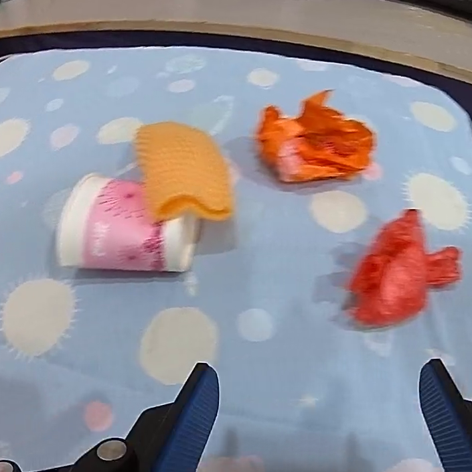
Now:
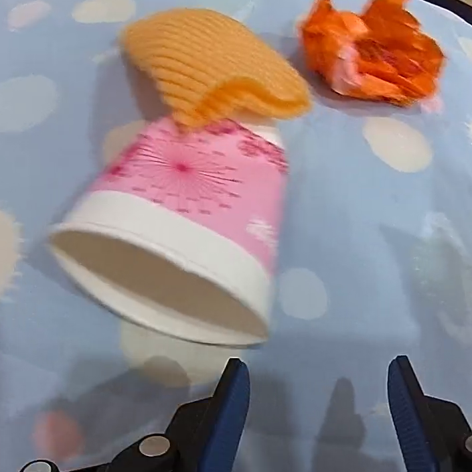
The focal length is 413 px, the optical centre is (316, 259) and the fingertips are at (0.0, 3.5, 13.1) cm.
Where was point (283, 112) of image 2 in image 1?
[217, 217]
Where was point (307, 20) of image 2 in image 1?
[259, 129]
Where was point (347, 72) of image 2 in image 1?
[288, 165]
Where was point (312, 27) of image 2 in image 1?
[261, 135]
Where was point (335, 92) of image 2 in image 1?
[283, 180]
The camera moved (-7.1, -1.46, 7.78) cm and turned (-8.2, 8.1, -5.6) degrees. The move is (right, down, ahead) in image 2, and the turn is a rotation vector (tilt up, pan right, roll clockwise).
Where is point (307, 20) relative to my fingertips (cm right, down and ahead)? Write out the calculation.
In image 1: (259, 129)
Lens distortion: large, but it has little effect on this depth
Corrected for the turn = (259, 129) rotated by (8.2, -8.1, 5.6) degrees = (210, 47)
Shift in x = 210 - 307 = -97 px
Pixels from centre = 210 - 316 = -106 px
Depth = (focal length * move right - pixels from centre * move ahead) / shift = (413 * (-7.1) - (-106) * 7.78) / (-97) = (-2932.3 - (-824.68)) / (-97) = -2107.62 / (-97) = 21.7 cm
Right of the camera: about -0.5 cm
Down from the camera: about -14.3 cm
From the fingertips = (right, down, depth) - fingertips = (-0.5, -14.3, 21.7) - (0.0, 3.5, 13.1) = (-0.5, -17.8, 8.6) cm
Between the fingers? no
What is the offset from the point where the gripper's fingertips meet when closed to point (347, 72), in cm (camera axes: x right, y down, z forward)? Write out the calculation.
In image 1: (288, 165)
Lens distortion: large, but it has little effect on this depth
Corrected for the turn = (288, 165) rotated by (8.2, -8.1, 5.6) degrees = (239, 92)
Shift in x = 239 - 347 = -108 px
Pixels from centre = 239 - 316 = -77 px
Depth = (focal length * move right - pixels from centre * move ahead) / shift = (413 * (-7.1) - (-77) * 7.78) / (-108) = (-2932.3 - (-599.06)) / (-108) = -2333.24 / (-108) = 21.6 cm
Right of the camera: about 1.8 cm
Down from the camera: about -10.5 cm
From the fingertips = (right, down, depth) - fingertips = (1.8, -10.5, 21.6) - (0.0, 3.5, 13.1) = (1.8, -14.0, 8.5) cm
Between the fingers? no
